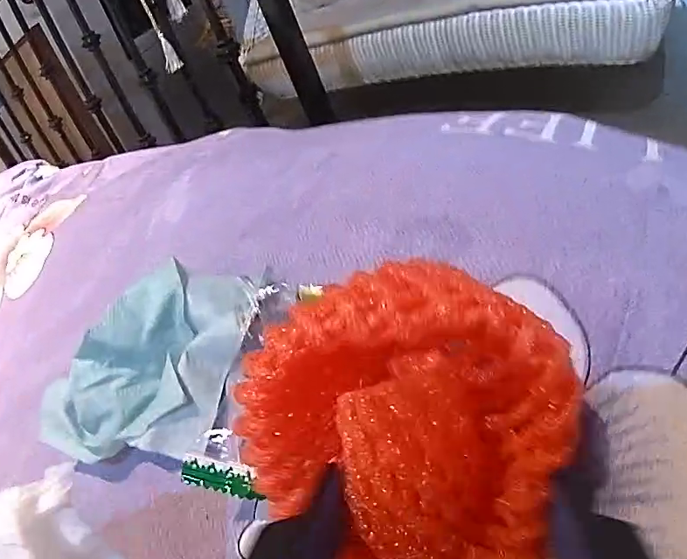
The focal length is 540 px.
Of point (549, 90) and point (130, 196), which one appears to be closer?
point (130, 196)

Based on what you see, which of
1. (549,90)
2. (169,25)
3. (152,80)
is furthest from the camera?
(549,90)

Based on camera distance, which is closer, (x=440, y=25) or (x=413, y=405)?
(x=413, y=405)

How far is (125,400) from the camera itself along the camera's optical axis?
0.188 m

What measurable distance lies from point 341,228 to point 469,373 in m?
0.132

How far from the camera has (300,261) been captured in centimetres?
22.1

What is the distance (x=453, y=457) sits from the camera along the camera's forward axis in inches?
3.74

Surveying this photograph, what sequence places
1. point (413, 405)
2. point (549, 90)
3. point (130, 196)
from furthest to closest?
point (549, 90) > point (130, 196) > point (413, 405)

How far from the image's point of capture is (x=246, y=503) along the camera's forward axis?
160mm

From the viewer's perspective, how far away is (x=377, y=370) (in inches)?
4.04

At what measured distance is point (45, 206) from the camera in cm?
48.3

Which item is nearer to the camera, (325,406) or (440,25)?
(325,406)

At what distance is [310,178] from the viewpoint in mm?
256

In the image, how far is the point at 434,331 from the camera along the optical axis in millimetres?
99

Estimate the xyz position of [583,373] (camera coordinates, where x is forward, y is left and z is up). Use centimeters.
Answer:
(13.2, -6.3, -2.4)

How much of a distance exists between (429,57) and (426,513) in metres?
1.191

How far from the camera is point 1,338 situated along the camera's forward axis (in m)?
0.334

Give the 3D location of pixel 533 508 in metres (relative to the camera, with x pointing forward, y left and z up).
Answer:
(0.094, -0.037, -0.045)

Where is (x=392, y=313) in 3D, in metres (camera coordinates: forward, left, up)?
(0.102, -0.009, -0.006)

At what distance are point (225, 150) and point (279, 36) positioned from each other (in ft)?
1.535

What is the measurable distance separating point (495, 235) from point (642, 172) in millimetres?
63

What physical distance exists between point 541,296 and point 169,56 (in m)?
0.848

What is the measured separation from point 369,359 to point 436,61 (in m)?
1.169
